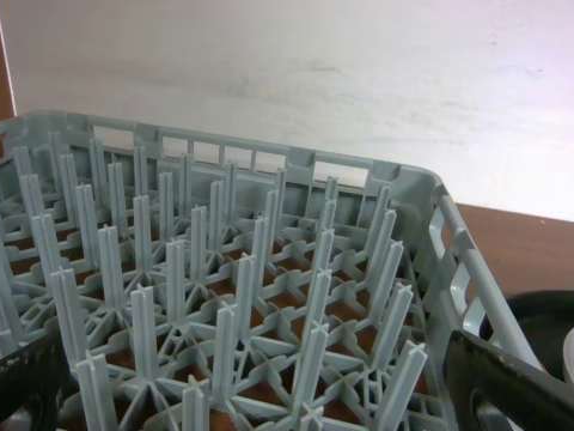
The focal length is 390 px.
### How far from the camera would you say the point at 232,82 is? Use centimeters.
~58.6 centimeters

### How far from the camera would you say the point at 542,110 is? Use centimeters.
~55.2 centimeters

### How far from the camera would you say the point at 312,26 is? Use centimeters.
~53.8 centimeters

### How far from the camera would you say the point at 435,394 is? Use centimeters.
~28.8 centimeters

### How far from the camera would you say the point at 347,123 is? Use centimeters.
~59.4 centimeters

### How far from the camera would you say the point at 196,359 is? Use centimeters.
~27.6 centimeters

